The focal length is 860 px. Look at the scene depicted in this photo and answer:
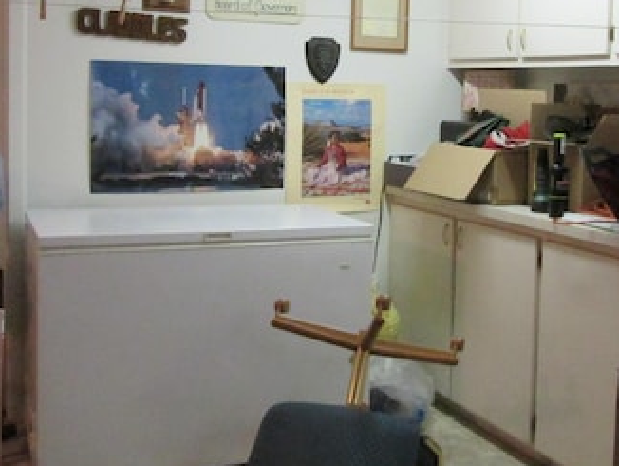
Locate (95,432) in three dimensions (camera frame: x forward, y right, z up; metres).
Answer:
(3.01, -0.70, -0.66)

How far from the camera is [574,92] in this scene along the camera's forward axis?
3.57m

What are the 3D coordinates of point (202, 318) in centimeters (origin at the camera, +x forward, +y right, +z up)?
(305, -37, -29)

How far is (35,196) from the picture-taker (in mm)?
3485

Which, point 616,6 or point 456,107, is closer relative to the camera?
point 616,6

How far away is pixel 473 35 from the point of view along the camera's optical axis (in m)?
3.81

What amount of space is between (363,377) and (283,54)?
1627 millimetres

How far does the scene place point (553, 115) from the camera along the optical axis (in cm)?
320

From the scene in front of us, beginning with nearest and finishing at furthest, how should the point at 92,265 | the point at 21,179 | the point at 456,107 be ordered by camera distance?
the point at 92,265 → the point at 21,179 → the point at 456,107

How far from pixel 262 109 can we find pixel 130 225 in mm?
927

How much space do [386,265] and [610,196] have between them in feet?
5.30

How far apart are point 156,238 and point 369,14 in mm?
1566

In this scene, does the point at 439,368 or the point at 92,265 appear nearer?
the point at 92,265

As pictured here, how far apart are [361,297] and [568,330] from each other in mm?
765

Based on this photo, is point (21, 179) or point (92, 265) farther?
point (21, 179)

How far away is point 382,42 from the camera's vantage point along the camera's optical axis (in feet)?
12.8

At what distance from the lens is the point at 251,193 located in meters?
3.79

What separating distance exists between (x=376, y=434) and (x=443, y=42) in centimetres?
217

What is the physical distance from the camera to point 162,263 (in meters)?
2.99

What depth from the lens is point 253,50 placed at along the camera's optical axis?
370cm

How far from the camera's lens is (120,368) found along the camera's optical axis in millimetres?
2989

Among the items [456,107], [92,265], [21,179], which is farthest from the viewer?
[456,107]

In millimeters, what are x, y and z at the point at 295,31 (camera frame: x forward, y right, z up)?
(3751, -63, 889)
